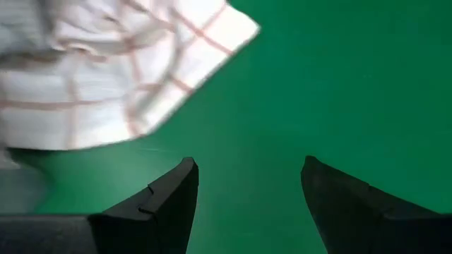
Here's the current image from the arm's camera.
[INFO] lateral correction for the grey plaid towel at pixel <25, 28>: left
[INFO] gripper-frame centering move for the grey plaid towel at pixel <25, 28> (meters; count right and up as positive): [-0.183, 0.070]
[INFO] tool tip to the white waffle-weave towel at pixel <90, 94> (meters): 0.165
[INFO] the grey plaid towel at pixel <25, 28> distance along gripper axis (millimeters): 114
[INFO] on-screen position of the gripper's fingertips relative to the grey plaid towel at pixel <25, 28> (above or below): below
